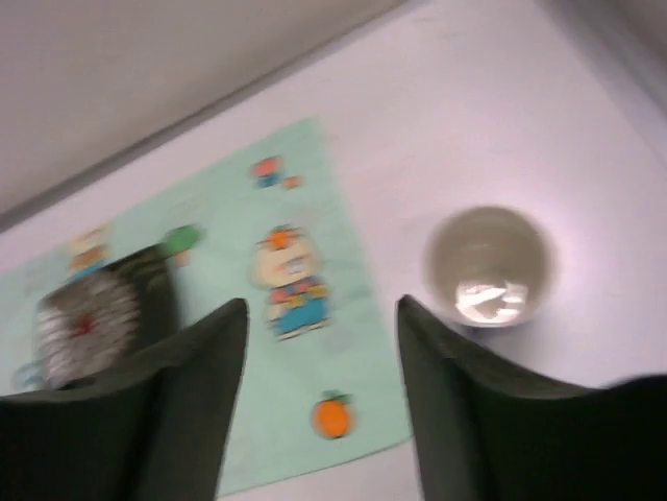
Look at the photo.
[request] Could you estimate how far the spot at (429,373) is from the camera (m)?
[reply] That's 0.096m.
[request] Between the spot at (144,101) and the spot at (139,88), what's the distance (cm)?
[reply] Somewhere around 2.1cm.
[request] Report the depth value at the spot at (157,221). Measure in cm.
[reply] Somewhere near 50.8cm.
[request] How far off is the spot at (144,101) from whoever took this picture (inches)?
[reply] Estimated at 21.2in.
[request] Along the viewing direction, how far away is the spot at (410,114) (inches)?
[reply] 17.0in.
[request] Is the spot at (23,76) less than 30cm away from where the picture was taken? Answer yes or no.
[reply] No.
